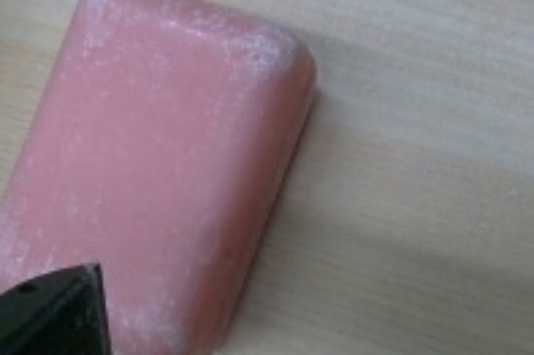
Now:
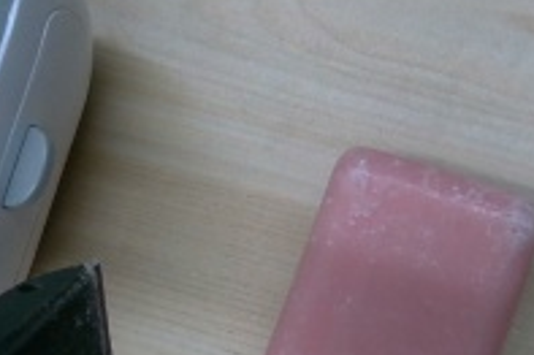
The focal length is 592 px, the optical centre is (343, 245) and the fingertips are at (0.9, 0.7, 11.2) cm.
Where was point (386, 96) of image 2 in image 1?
out of view
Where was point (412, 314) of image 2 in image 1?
[142, 151]
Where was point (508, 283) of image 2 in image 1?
[248, 115]
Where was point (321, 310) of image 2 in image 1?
[50, 150]
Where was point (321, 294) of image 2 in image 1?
[51, 132]
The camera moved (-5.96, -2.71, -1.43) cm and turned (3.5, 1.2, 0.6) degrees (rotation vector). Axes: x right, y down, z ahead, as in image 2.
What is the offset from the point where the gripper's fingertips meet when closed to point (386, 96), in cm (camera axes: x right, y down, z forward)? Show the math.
In image 1: out of view, so can't triangulate
Estimated depth ≈ 17.5 cm
Right of the camera = (x - centre x) · depth / focal length = (386 - 343) · 17.5 / 592 = 1.3 cm
Down from the camera = (y - centre y) · depth / focal length = (96 - 245) · 17.5 / 592 = -4.4 cm
From the fingertips = (right, down, depth) - fingertips = (1.3, -4.4, 17.5) - (0.9, 0.7, 11.2) = (0.4, -5.1, 6.3) cm
Is that point where the fingertips would close? no
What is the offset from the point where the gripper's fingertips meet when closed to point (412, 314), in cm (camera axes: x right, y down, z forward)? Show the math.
In image 1: (142, 151)
Lens distortion: small
Corrected for the turn = (142, 151) rotated by (-3.5, -1.2, -0.6) degrees = (129, 189)
Shift in x = 129 - 412 = -283 px
Pixels from centre = 129 - 343 = -214 px
Depth = (focal length · move right - pixels from centre · move ahead) / shift = (592 · (-5.96) - (-214) · (-1.43)) / (-283) = (-3528.32 - 306.02) / (-283) = -3834.34 / (-283) = 13.5 cm
Right of the camera = (x - centre x) · depth / focal length = (412 - 343) · 13.5 / 592 = 1.6 cm
Down from the camera = (y - centre y) · depth / focal length = (314 - 245) · 13.5 / 592 = 1.6 cm
From the fingertips = (right, down, depth) - fingertips = (1.6, 1.6, 13.5) - (0.9, 0.7, 11.2) = (0.7, 0.9, 2.3) cm
Is that point where the fingertips would close? no
